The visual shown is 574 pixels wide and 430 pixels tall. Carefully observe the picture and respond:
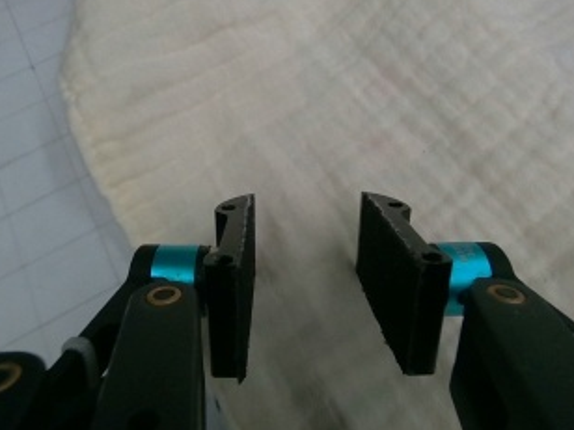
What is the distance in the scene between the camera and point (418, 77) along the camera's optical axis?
136mm

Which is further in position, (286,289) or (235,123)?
(235,123)

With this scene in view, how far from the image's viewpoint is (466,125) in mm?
128

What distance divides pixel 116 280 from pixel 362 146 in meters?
0.082

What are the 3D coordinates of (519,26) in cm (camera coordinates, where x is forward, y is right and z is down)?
(14.4, 8.1, -6.6)

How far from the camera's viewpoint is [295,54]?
0.470ft

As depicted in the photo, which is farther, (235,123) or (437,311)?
(235,123)

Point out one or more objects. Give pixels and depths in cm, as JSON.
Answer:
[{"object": "cloth", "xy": [431, 103], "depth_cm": 13.2}]

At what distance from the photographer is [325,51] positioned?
5.63 inches

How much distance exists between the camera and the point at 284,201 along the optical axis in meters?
0.119

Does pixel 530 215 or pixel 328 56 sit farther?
pixel 328 56

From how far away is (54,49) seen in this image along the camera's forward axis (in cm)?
15.0

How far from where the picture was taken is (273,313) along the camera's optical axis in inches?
4.14

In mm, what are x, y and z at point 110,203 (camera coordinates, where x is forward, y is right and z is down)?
(121, -54, -3)

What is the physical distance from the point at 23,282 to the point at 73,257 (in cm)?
1.5

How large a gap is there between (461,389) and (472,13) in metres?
0.133

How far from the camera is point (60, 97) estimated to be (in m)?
0.140

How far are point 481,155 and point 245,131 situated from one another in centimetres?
7.2
